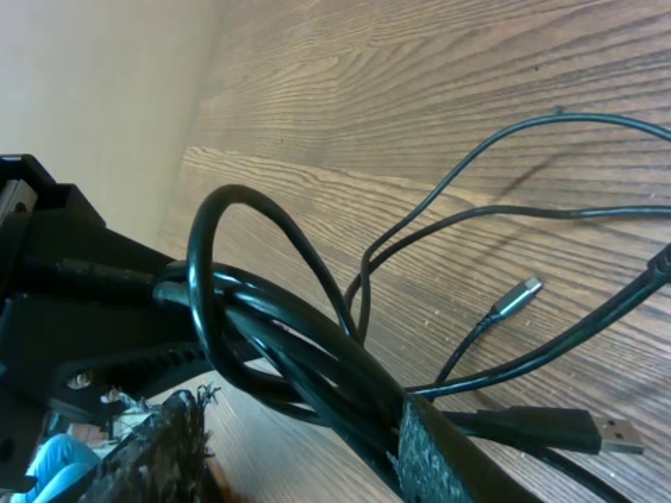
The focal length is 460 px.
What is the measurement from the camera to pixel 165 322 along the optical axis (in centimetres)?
12.8

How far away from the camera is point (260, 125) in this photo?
2.014ft

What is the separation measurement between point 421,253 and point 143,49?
0.724 m

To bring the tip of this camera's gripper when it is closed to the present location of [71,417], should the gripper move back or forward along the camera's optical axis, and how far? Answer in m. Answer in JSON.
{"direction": "forward", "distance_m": 0.050}

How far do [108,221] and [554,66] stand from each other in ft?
2.573

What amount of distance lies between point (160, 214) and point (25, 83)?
12.25 inches

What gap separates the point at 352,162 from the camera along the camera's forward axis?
0.425 metres

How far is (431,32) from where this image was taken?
377mm

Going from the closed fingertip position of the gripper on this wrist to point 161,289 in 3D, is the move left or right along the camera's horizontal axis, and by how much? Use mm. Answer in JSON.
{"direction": "left", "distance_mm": 44}

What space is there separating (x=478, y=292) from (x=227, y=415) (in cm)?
34.6

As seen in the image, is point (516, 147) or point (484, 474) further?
point (516, 147)

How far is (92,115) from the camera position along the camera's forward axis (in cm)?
77.9

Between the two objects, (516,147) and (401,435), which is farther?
(516,147)

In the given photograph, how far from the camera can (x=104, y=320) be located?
123 mm

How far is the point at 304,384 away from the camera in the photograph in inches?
3.85

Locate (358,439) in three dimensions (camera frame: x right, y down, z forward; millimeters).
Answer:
(5, 41, 99)

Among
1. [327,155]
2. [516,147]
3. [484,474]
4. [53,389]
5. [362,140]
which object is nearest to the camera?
[484,474]

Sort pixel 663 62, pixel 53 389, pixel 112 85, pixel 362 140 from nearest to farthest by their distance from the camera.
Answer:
pixel 53 389 < pixel 663 62 < pixel 362 140 < pixel 112 85

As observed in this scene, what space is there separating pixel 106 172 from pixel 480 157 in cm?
72.5

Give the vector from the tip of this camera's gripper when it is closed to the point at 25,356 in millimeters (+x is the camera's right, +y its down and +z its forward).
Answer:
(-73, -7, 16)

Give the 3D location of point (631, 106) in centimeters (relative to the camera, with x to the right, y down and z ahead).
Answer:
(15.3, -7.5, 24.3)

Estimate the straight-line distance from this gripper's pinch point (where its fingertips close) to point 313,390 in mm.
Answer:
5

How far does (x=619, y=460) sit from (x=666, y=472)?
0.017 metres

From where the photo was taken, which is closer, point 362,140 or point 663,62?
point 663,62

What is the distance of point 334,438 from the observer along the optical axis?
363 millimetres

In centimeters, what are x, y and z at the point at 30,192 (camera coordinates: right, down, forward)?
(-10.6, -2.1, 15.0)

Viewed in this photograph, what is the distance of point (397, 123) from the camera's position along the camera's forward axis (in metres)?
0.386
